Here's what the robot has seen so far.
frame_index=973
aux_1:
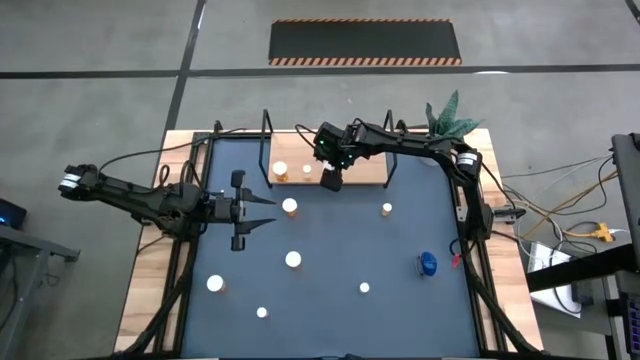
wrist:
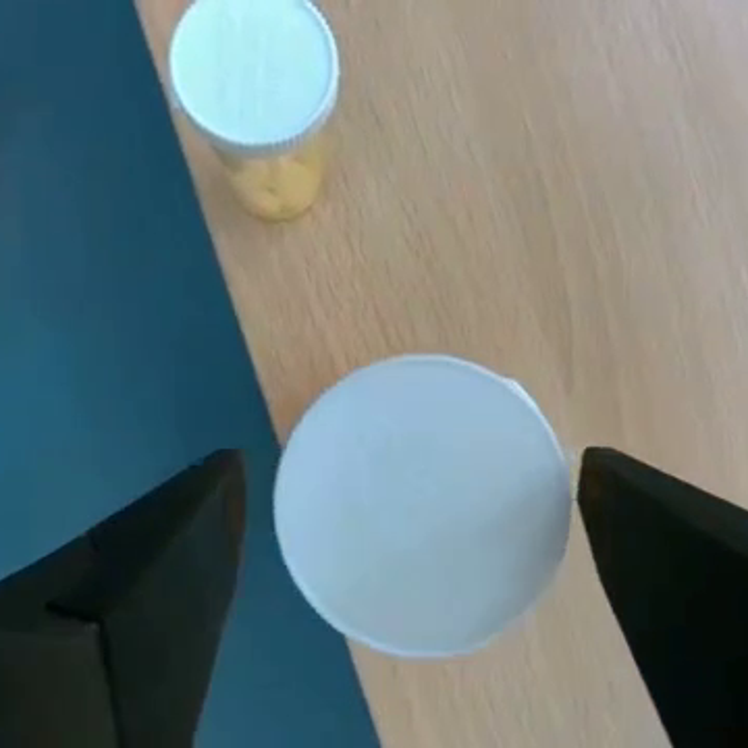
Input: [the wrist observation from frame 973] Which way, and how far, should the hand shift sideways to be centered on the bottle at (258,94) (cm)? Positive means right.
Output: -2.8
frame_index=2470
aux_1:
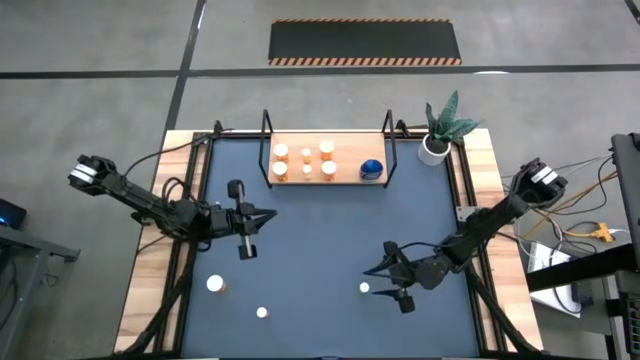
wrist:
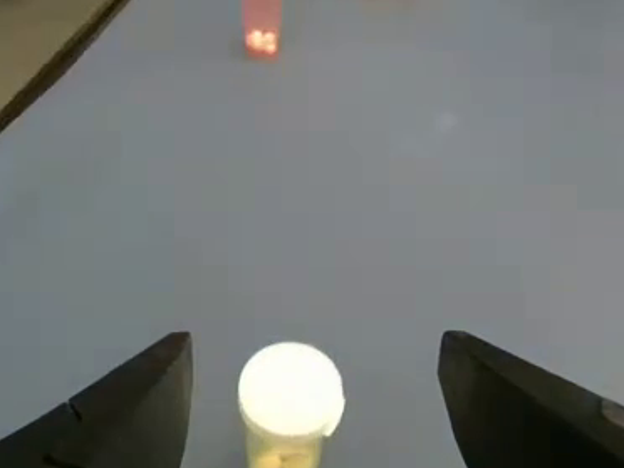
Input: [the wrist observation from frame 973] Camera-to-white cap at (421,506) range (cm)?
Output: 10.3
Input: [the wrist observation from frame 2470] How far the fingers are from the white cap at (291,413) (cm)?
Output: 3.0
